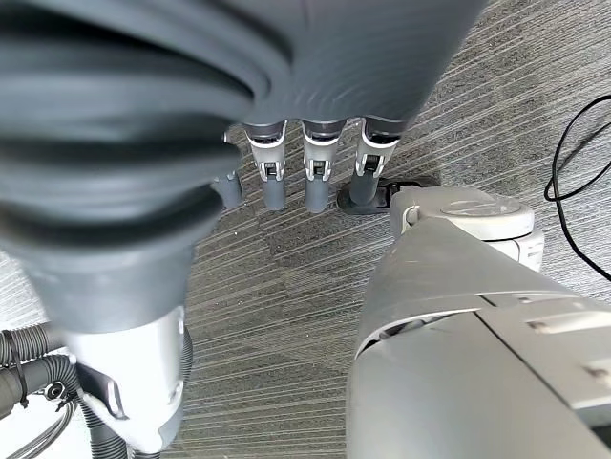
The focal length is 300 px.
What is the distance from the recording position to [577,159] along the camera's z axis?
19.37 inches

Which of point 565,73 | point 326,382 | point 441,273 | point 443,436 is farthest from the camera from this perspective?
point 326,382

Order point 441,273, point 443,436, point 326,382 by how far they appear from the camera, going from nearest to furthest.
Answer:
point 443,436
point 441,273
point 326,382

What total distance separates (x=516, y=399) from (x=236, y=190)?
15.6cm

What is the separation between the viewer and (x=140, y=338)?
6.5 centimetres

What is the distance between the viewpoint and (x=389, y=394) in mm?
88

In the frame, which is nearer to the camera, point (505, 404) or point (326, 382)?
point (505, 404)

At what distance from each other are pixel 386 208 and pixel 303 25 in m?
0.555

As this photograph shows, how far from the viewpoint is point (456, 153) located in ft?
1.771

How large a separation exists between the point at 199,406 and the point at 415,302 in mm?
1045

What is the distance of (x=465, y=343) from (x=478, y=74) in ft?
1.884

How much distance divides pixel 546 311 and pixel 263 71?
0.101 metres

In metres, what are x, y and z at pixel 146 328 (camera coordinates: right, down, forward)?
(-0.031, 0.018, 0.065)

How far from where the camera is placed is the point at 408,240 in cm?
21.8

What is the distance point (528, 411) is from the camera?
63 millimetres

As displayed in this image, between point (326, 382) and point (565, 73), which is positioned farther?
point (326, 382)

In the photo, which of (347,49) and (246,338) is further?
(246,338)

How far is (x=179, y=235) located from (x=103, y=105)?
25mm

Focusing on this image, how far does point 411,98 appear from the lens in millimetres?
92

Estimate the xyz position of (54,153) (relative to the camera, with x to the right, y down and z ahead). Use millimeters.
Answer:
(-33, -13, 42)

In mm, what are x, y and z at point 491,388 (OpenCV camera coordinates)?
(47, 34, 72)

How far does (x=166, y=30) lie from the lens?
40 millimetres

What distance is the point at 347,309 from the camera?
70.0cm
